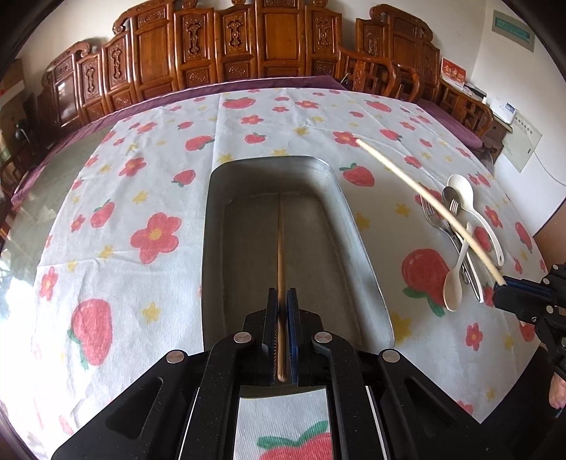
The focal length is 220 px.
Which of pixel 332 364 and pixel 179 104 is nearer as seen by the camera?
pixel 332 364

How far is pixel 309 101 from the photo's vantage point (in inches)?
17.80

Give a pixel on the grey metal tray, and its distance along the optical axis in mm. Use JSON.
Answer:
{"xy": [318, 247], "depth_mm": 220}

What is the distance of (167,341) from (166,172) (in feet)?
0.799

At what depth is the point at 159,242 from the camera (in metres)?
0.217

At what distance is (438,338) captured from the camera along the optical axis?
164 mm

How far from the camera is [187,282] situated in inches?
7.63

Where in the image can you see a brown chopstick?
(281, 241)

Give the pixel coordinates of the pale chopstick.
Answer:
(425, 191)

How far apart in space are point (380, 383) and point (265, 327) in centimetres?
5.3

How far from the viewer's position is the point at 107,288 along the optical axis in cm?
18.1

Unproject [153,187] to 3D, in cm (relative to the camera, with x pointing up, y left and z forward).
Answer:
(7.8, 18.7, 26.8)

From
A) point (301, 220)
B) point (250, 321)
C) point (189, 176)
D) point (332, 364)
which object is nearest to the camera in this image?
point (332, 364)

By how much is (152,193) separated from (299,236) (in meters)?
0.211

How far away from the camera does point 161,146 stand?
33.1 centimetres

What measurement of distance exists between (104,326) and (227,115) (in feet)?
1.414

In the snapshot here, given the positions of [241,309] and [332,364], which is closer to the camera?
[332,364]

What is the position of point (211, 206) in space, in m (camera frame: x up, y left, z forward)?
(0.031, 0.064, 0.184)

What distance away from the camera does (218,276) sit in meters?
0.181

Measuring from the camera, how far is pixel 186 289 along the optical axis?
19.0 cm
